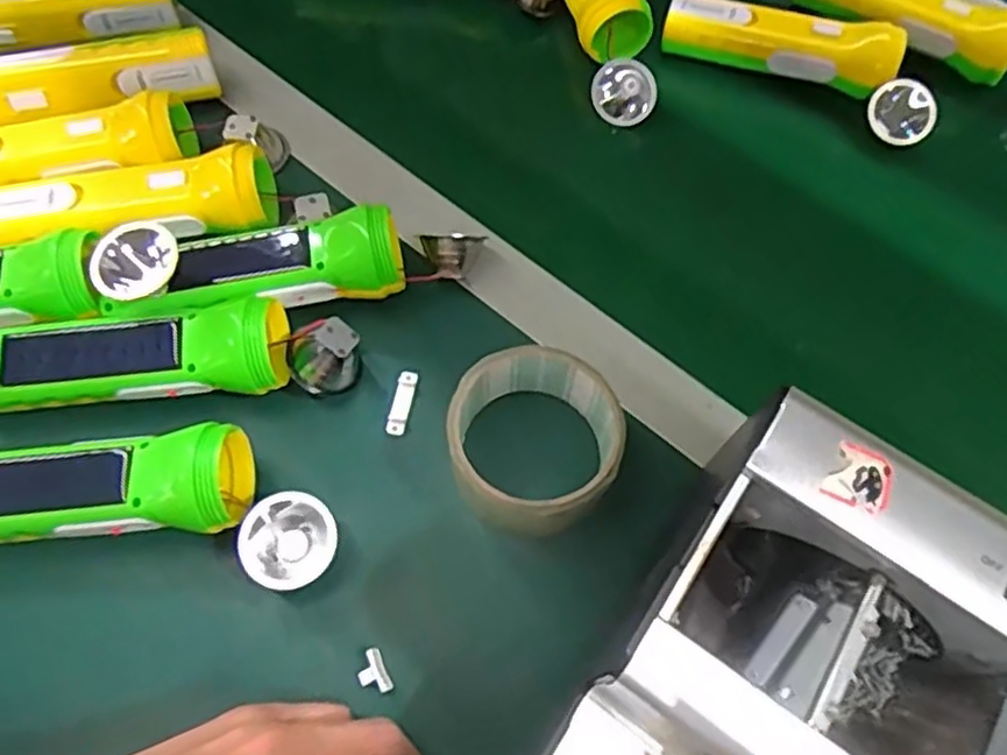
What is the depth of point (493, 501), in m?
0.364
